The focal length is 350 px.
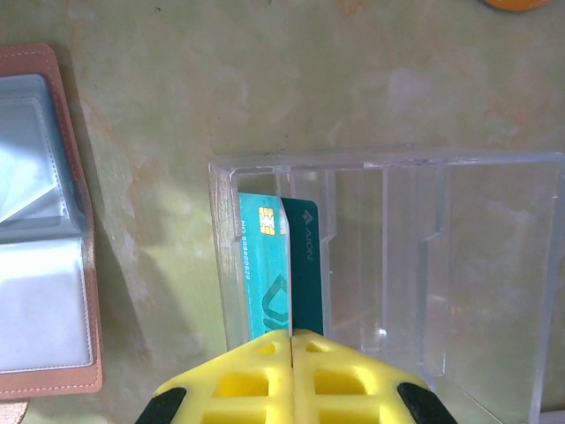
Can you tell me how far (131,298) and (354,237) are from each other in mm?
117

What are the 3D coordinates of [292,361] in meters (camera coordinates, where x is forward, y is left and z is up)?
(0.072, -0.002, -0.031)

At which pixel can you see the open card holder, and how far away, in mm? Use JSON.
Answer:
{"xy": [40, 239], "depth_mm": 155}

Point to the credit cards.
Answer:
[269, 266]

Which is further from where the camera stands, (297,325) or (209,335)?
(209,335)

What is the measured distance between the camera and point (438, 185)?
0.533 feet

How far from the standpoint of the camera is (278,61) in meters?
0.150

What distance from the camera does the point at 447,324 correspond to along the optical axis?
0.179 m

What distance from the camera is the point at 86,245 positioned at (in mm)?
164

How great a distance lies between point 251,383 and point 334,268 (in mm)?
105

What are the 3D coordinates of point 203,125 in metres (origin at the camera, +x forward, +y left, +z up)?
(0.156, 0.037, 0.039)

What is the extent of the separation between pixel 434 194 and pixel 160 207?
13.1 cm

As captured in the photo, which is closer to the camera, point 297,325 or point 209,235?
point 297,325

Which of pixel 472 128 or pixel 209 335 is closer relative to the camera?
pixel 472 128

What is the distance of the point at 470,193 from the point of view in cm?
16.3

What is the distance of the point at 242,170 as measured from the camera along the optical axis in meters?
0.160

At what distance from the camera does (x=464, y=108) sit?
0.155 meters

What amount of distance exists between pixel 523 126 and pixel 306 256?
0.132 meters

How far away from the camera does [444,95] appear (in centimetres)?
15.4

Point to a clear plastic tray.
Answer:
(388,159)
